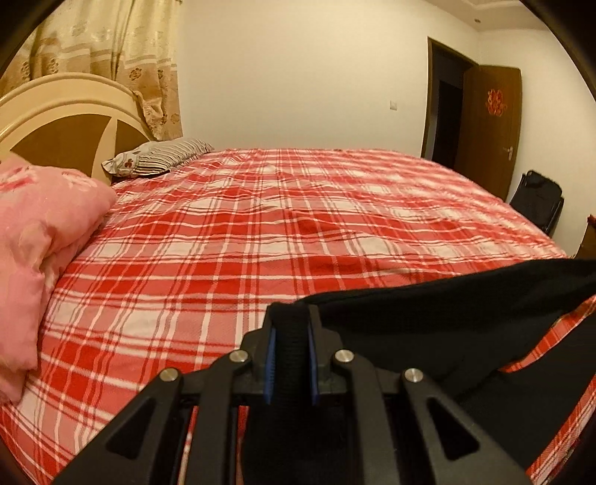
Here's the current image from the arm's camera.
Question: Estimate how far from the lens the striped pillow seen at (160, 160) is.
(A) 0.8 m (B) 3.2 m (C) 0.4 m (D) 1.6 m
Answer: (A)

Question: Compute the depth of the surface at (314, 74) in camera coordinates.
(A) 0.2 m (B) 0.8 m (C) 0.4 m (D) 1.6 m
Answer: (D)

Question: What distance is there between the striped pillow seen at (160, 160) and the surface at (209, 238)?
(A) 0.7 m (B) 0.4 m
Answer: (A)

